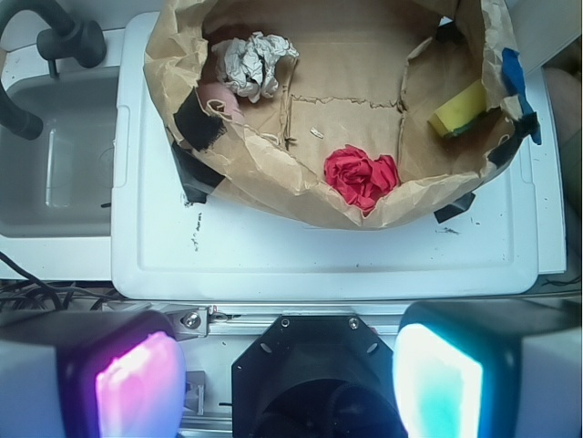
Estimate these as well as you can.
What distance separates the flat white plastic board at 319,260 from the camera?
[A] 0.450 m
[B] 0.277 m
[C] 0.731 m
B
What distance separates pixel 127,252 from the camera?
[A] 0.054 m
[B] 0.094 m
[C] 0.284 m
[D] 0.163 m
C
What distance separates pixel 212,34 from the camera?
[A] 0.281 m
[B] 0.585 m
A
What distance separates pixel 185,23 from the camera?
[A] 0.818 m
[B] 0.094 m
[C] 0.193 m
[D] 0.397 m
C
What distance separates pixel 158,139 from the camera?
[A] 0.633 m
[B] 0.292 m
B
What distance separates pixel 36,152 from the camera?
[A] 0.343 m
[B] 1.162 m
[C] 0.186 m
[D] 0.632 m
A
If I'm looking through this camera, how far away is pixel 209,85?
[A] 0.263 m
[B] 0.148 m
[C] 0.469 m
A
